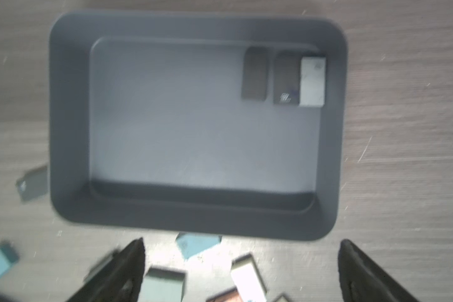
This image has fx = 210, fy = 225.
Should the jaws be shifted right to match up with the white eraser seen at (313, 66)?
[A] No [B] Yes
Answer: [B] Yes
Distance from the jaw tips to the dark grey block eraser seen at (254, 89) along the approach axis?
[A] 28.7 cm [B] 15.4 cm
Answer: [B] 15.4 cm
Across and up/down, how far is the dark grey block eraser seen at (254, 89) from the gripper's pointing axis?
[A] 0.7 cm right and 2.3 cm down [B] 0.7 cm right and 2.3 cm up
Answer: [B] 0.7 cm right and 2.3 cm up
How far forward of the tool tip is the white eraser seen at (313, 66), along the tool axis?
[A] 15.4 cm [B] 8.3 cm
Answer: [A] 15.4 cm
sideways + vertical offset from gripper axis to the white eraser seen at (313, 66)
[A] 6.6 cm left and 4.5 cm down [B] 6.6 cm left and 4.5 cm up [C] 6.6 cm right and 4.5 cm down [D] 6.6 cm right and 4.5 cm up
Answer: [D] 6.6 cm right and 4.5 cm up
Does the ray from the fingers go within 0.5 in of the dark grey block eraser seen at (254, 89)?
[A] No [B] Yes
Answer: [A] No
